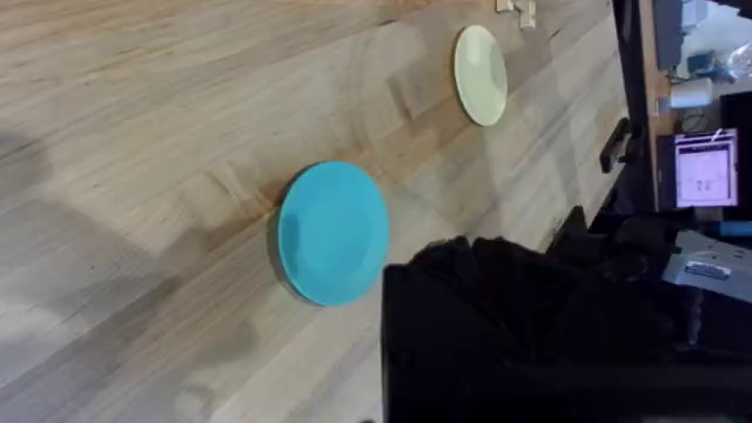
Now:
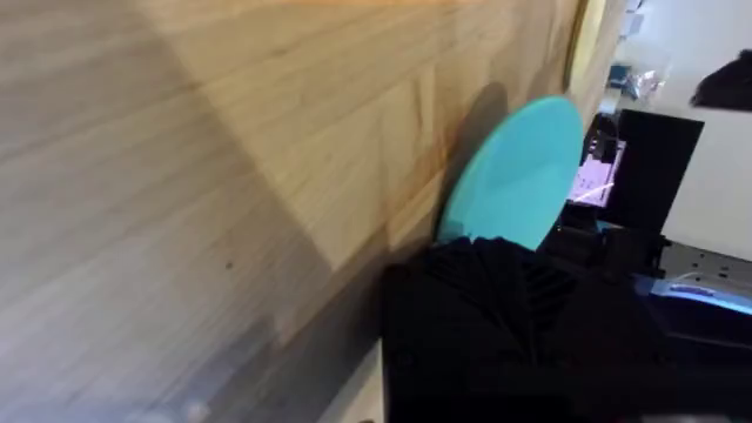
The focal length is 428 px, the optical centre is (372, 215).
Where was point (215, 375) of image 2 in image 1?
[98, 314]
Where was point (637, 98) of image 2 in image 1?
[735, 79]
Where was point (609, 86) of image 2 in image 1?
[692, 78]
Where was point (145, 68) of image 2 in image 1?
[34, 205]
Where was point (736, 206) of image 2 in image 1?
out of view
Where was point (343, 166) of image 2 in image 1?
[158, 221]
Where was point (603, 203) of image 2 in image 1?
[733, 201]
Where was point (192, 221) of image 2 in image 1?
[66, 250]
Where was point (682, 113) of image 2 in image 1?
out of view
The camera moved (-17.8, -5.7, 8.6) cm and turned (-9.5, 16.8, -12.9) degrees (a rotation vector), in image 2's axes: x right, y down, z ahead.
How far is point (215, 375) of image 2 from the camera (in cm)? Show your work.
In image 1: (98, 314)
Lens distortion: small
With the camera's turn undone = (98, 314) rotated by (9.5, -16.8, 12.9) degrees = (-133, 162)
Shift in x = -133 − 215 = -348 px
Pixels from centre = -133 − 372 = -505 px
Depth = (focal length × move right − pixels from centre × move ahead) ÷ shift = (428 × (-17.8) − (-505) × 8.6) ÷ (-348) = (-7618.4 − (-4343)) ÷ (-348) = -3275.4 ÷ (-348) = 9.4 cm
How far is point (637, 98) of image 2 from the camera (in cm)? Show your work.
In image 1: (735, 79)
Lens distortion: small
With the camera's turn undone = (735, 79) rotated by (9.5, -16.8, 12.9) degrees = (594, 92)
Shift in x = 594 − 637 = -43 px
Pixels from centre = 594 − 372 = 222 px
Depth = (focal length × move right − pixels from centre × move ahead) ÷ shift = (428 × (-17.8) − 222 × 8.6) ÷ (-43) = (-7618.4 − 1909.2) ÷ (-43) = -9527.6 ÷ (-43) = 221.6 cm
